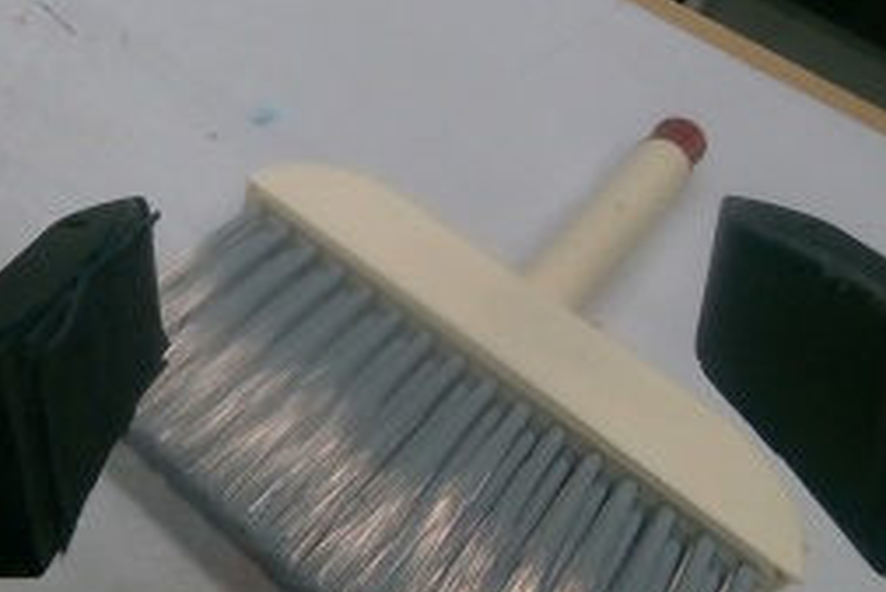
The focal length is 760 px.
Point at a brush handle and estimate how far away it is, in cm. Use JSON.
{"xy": [569, 271], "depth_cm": 22.2}
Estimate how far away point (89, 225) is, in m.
0.089
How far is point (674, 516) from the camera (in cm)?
17.0
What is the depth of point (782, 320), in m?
0.085
